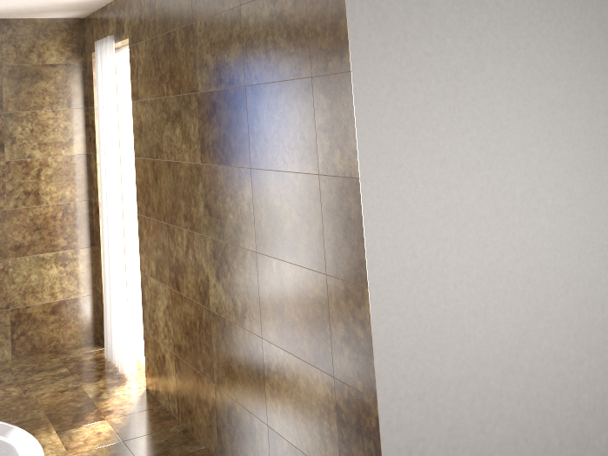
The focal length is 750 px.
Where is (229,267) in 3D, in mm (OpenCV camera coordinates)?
(-349, 175, 3647)

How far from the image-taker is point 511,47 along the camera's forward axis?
2.84 meters

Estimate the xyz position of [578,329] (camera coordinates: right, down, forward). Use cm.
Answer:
(105, 37, 311)

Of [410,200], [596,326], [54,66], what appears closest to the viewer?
[410,200]

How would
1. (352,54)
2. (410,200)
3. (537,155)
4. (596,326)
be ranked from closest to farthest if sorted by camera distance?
(352,54) → (410,200) → (537,155) → (596,326)

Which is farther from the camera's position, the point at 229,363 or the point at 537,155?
the point at 229,363

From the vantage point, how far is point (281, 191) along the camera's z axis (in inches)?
121

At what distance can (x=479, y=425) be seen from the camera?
9.50 ft

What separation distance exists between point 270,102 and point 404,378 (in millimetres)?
1135

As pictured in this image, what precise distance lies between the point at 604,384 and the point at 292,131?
155 centimetres

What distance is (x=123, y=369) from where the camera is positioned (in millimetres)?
5298

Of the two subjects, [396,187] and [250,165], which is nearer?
[396,187]

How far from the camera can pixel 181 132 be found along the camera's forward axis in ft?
13.2

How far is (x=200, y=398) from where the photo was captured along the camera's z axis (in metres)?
4.18

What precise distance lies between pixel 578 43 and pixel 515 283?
993 mm

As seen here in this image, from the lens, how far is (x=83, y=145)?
5.84 meters

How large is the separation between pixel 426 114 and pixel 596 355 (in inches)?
47.5

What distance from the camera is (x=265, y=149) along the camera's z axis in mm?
3154

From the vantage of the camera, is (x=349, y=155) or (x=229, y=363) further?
(x=229, y=363)

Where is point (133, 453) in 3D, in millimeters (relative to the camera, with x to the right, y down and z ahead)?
(-864, 1099, 4170)

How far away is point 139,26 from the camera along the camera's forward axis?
4486 mm

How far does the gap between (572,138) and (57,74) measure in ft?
13.3

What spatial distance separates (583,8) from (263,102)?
1.38 metres
